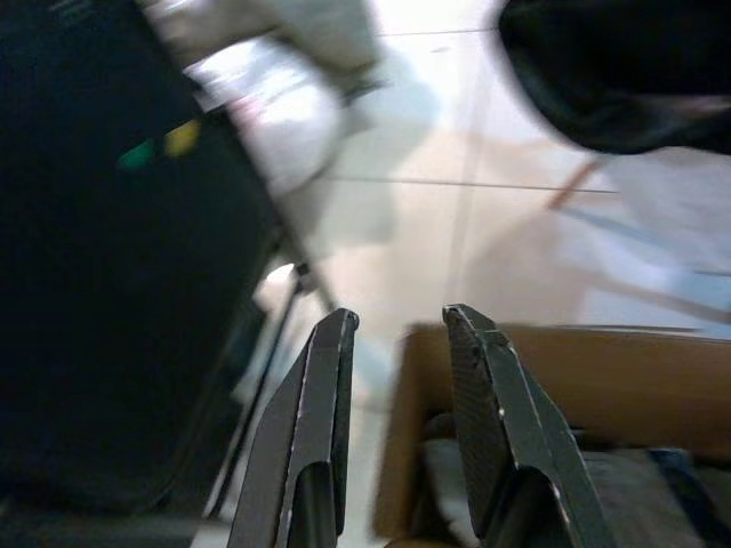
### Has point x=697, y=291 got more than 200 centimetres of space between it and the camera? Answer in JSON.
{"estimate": false}

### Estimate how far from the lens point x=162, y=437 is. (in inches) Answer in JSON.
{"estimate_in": 17.8}

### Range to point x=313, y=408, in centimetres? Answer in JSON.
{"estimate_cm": 7.4}

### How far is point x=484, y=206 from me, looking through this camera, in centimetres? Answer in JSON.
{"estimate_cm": 97.2}

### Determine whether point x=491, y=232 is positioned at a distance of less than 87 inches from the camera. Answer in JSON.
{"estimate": true}

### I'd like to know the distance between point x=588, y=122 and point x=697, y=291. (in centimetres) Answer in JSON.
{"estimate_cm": 51.1}

